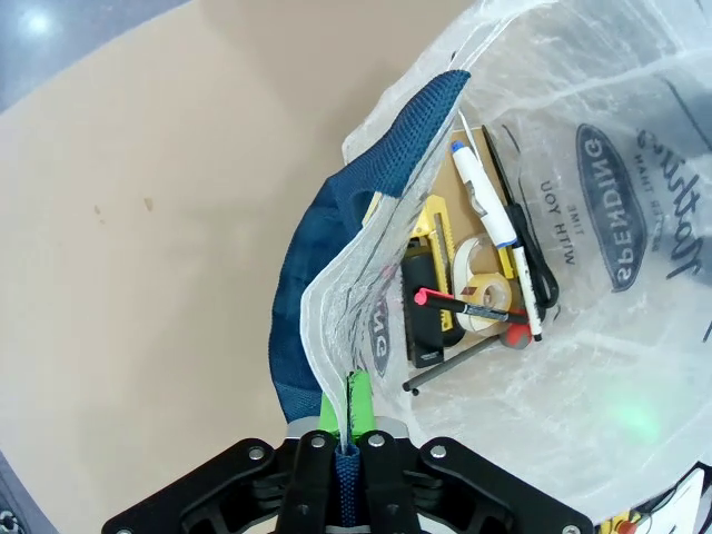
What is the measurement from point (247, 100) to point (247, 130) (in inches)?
1.16

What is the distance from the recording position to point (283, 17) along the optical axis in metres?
0.34

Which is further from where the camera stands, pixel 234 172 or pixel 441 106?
pixel 234 172

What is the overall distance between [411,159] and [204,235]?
0.943 feet

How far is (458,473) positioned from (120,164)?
1.222 ft

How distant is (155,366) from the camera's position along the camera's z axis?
358mm

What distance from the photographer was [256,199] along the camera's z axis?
357mm

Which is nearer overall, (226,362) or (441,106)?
(441,106)

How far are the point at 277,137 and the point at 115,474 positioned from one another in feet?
1.31

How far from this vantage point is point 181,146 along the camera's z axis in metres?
0.34

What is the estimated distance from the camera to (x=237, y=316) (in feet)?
1.21

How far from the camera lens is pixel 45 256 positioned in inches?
12.66

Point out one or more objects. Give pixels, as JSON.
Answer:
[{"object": "tape roll", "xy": [481, 293]}, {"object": "marker", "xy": [481, 196]}, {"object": "yellow cutter", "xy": [446, 256]}]

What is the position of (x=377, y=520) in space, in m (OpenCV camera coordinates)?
(0.006, 0.049, 0.071)

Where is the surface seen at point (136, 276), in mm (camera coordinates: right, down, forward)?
(-198, 1, 345)

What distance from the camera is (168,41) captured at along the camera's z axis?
0.32 m

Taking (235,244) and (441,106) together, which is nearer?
(441,106)

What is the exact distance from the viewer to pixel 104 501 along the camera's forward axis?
1.184 feet
